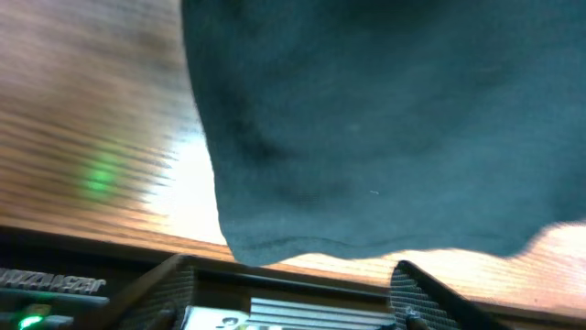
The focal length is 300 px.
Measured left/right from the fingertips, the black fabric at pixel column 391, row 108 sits 3 cm right.
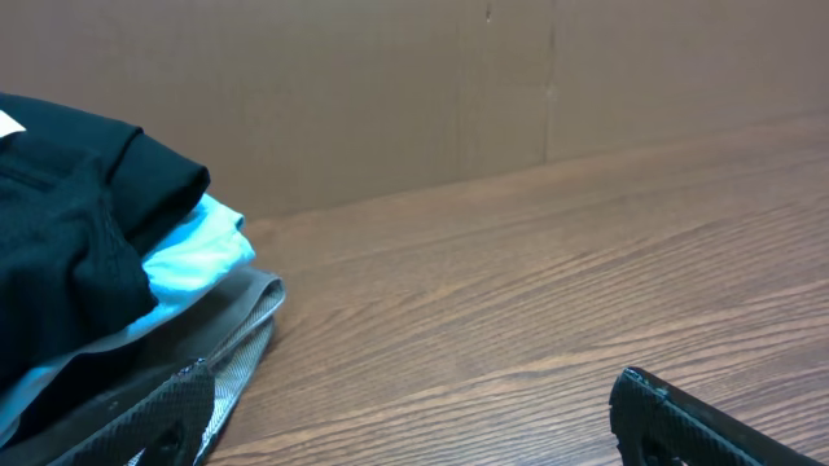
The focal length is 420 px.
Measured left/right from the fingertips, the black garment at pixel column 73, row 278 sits 14 cm left.
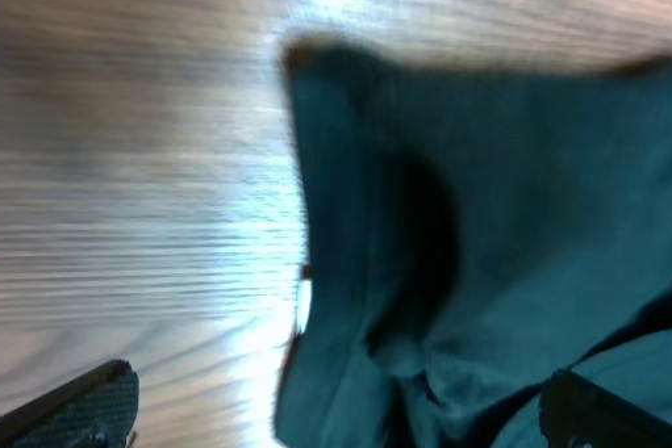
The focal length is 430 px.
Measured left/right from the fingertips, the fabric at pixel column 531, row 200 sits 6 cm right.
